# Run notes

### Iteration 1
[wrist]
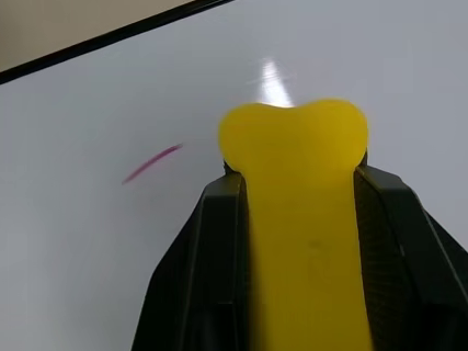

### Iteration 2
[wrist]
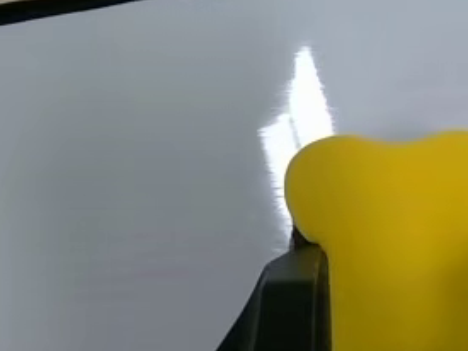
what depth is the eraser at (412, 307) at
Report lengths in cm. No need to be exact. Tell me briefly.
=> Somewhere near 9cm.
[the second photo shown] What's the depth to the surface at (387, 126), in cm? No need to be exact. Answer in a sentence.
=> It's roughly 12cm from the lens.
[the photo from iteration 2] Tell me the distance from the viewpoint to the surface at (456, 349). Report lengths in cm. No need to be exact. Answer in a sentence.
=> The camera is 9cm from the surface at (456, 349).
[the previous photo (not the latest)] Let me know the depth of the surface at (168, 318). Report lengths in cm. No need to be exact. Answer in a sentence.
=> That's 6cm.
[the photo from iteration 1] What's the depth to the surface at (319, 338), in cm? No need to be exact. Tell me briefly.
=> Roughly 8cm from the viewpoint.
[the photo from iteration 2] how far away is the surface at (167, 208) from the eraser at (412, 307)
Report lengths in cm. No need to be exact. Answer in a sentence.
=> I get 5cm.
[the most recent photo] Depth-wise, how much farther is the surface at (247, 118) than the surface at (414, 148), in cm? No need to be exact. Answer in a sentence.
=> That's about 2cm.
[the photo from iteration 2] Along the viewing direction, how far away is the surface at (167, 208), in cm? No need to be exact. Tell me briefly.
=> Estimated at 12cm.
